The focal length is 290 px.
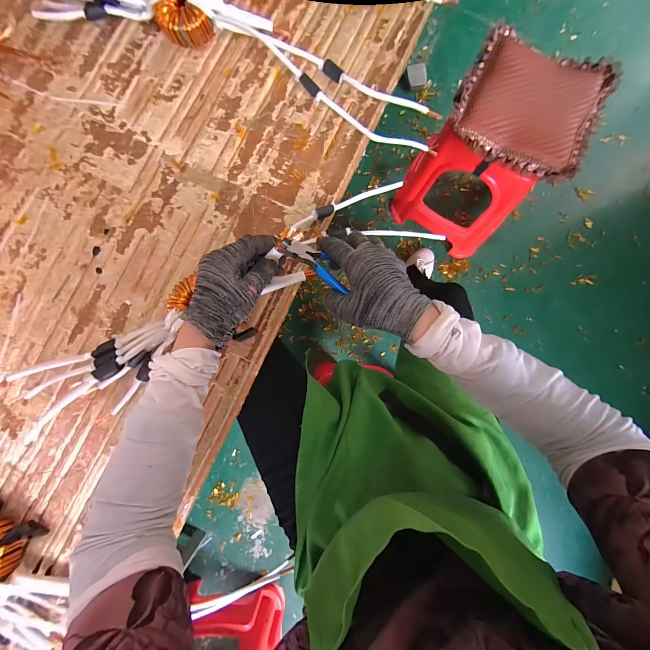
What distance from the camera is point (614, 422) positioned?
26.1 centimetres

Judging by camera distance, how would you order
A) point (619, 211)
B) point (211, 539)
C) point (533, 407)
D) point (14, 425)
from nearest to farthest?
point (533, 407)
point (14, 425)
point (211, 539)
point (619, 211)

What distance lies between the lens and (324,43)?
1.504ft

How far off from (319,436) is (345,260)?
28.4 cm

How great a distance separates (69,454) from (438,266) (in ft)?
3.826

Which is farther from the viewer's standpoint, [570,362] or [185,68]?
[570,362]

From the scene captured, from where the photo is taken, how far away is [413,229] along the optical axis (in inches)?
45.23

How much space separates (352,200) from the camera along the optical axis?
456mm

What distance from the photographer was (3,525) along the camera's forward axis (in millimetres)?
361

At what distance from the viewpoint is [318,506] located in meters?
0.417

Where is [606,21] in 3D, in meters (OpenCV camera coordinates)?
(1.187, -1.281, 1.233)

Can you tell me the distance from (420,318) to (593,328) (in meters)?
1.276

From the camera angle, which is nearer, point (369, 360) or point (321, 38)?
point (321, 38)

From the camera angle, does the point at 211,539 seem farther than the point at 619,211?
No

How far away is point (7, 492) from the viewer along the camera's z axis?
0.381 m

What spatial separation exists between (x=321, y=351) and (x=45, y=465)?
829mm

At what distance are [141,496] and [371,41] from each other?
2.225 feet

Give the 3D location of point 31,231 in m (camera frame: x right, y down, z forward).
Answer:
(-0.424, -0.135, 0.422)

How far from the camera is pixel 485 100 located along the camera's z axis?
0.709 meters

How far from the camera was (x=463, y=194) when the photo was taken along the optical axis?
116.8 cm

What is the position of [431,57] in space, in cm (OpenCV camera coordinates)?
(44.4, -111.8, 122.3)

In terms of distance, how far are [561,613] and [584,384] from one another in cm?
140.5

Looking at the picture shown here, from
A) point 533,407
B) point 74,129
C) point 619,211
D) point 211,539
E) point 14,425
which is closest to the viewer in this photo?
point 533,407
